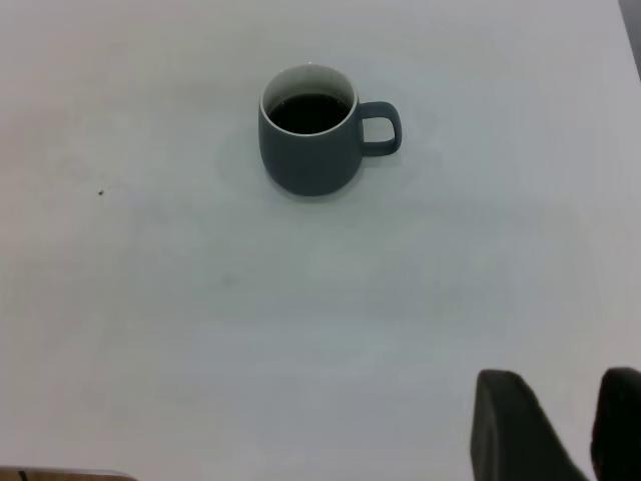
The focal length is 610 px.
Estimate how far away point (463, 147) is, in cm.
61.1
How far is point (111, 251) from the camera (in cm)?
55.8
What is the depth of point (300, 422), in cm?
48.1
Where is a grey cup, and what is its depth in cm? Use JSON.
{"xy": [305, 165], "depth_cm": 52.4}
